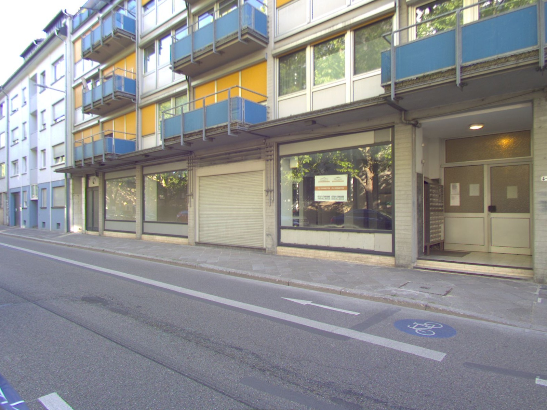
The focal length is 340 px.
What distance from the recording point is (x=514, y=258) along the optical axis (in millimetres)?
8779

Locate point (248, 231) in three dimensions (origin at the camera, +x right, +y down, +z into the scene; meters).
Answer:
(-0.84, 0.84, 11.26)

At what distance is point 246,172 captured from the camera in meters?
11.3

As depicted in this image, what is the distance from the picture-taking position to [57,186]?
2229cm

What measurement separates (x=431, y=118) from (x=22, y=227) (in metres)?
31.8

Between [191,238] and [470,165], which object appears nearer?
[470,165]

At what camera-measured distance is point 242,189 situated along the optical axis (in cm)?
1145

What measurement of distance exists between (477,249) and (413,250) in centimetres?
265

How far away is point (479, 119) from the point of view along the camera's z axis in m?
7.88

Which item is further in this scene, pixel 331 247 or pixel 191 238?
pixel 191 238

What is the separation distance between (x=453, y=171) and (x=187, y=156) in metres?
9.07

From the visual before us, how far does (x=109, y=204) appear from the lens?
18.3 metres

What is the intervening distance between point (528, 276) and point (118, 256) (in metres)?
11.6

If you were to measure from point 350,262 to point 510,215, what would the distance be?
164 inches

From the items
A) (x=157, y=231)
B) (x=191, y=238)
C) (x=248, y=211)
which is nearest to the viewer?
(x=248, y=211)

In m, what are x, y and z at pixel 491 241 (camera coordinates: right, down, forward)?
(5.64, 0.91, 9.08)

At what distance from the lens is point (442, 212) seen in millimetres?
9727

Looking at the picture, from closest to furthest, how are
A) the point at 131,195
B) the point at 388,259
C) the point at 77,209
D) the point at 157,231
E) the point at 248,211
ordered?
the point at 388,259 → the point at 248,211 → the point at 157,231 → the point at 131,195 → the point at 77,209

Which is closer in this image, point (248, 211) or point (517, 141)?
point (517, 141)

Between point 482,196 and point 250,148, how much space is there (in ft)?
22.2

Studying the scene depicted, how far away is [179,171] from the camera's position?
1359cm

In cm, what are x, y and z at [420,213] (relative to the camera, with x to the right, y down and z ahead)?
(342, 18, 811)

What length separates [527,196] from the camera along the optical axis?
28.2 feet
